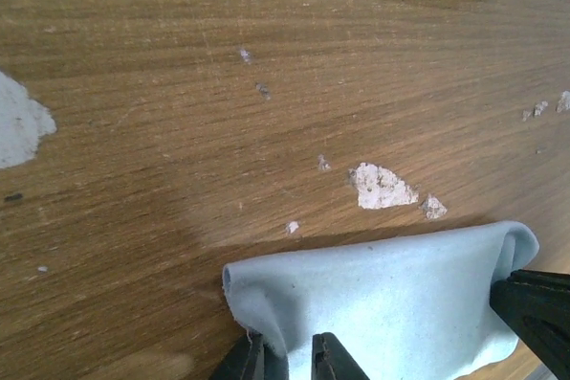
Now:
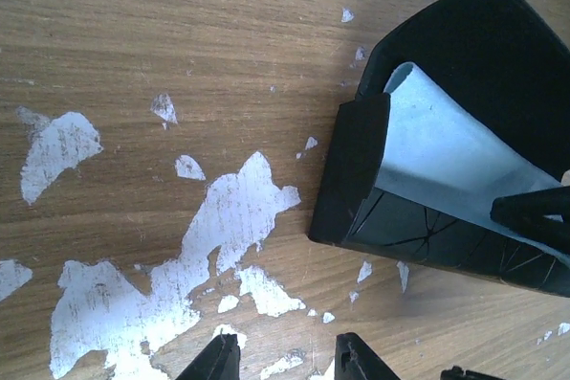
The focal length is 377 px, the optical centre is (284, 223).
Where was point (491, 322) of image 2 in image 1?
[433, 54]
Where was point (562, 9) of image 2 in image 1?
out of view
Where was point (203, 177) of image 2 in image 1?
out of view
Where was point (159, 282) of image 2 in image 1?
out of view
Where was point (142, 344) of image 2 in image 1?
out of view
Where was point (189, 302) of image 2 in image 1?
out of view
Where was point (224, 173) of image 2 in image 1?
out of view
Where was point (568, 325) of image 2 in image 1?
out of view
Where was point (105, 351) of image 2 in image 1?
out of view
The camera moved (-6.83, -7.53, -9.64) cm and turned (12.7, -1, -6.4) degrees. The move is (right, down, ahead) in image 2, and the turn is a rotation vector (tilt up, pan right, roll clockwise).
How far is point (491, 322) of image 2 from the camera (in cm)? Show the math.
Match in image 1: (433, 54)
Lens distortion: small
With the camera's turn undone = (433, 54) rotated by (-12.7, 1, 6.4) degrees = (443, 162)
Parallax in y = 162 - 322 = -160 px
Pixels from centre = 162 - 223 = -61 px
Depth = (focal length * move down - pixels from centre * move ahead) / parallax = (377 * (-7.53) - (-61) * (-9.64)) / (-160) = (-2838.81 - 588.04) / (-160) = -3426.85 / (-160) = 21.4 cm
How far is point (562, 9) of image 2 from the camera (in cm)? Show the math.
Match in image 1: out of view, so can't triangulate
Estimated depth ~ 22.1 cm
